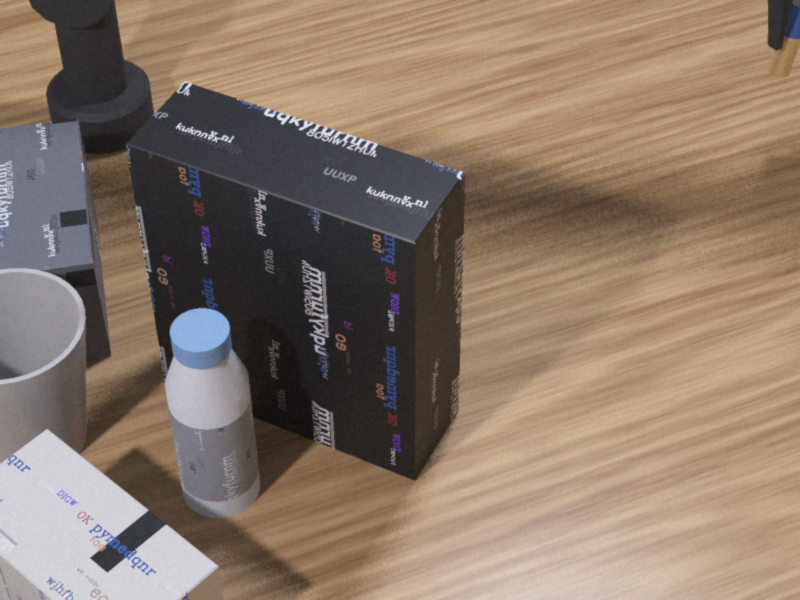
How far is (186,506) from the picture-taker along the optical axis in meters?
0.918

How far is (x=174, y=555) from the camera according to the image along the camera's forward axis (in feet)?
2.622

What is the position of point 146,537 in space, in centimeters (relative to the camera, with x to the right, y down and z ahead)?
(-12.4, 11.6, 80.7)

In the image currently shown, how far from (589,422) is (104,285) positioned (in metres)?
0.317

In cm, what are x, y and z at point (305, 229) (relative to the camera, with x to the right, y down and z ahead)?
(-4.7, -3.5, 82.4)

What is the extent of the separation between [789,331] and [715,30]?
11.88 inches

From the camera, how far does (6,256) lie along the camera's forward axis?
3.088ft

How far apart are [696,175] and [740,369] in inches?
6.82

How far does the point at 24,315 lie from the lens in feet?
3.052

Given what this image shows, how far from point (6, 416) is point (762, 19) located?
2.129 ft

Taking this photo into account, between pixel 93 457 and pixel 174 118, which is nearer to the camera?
pixel 174 118

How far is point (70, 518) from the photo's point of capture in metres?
0.815

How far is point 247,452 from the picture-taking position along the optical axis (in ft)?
2.909

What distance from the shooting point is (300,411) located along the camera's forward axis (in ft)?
3.065

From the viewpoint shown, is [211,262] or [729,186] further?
[729,186]

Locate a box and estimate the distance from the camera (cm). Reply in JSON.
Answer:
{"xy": [53, 215], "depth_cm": 96.5}

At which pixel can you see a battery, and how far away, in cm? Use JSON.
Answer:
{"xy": [788, 46], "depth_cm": 105.0}

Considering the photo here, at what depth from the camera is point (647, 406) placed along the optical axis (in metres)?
0.966

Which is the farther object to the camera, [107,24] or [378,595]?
[107,24]
